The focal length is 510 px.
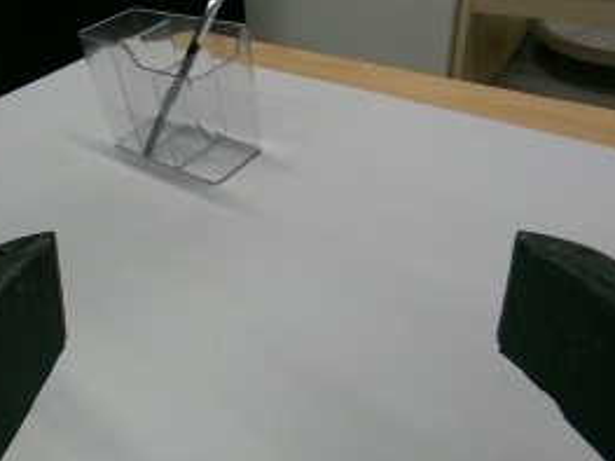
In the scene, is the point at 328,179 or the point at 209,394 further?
the point at 328,179

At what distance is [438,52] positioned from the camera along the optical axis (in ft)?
5.011

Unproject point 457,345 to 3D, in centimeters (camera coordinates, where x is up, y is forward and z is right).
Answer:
(-5.6, 26.4, 7.2)

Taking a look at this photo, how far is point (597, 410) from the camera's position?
0.084 m

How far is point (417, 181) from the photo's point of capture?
1.205 ft

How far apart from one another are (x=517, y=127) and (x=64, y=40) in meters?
1.096

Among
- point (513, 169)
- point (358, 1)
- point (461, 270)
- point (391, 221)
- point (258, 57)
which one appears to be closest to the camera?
point (461, 270)

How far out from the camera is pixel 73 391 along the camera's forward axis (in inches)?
9.66

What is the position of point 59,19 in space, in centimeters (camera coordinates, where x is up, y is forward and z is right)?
(49.1, 110.3, -57.5)

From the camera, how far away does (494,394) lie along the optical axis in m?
0.243

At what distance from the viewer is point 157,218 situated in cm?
34.8

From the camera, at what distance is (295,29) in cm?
169.9

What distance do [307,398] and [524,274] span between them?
16.8 cm

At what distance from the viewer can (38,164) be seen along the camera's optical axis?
0.410 meters

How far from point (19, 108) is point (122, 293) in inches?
12.87

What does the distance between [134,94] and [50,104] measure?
7.97 inches

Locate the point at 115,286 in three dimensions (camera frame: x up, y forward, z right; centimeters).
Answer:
(-3.5, 30.0, -11.8)

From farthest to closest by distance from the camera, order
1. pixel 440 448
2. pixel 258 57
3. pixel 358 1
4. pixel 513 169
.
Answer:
pixel 358 1, pixel 258 57, pixel 513 169, pixel 440 448

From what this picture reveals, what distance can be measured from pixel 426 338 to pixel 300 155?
187 millimetres

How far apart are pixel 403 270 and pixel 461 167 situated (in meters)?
0.113

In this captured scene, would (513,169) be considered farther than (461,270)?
Yes

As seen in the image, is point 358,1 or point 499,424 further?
point 358,1

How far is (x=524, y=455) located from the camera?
22.2 centimetres
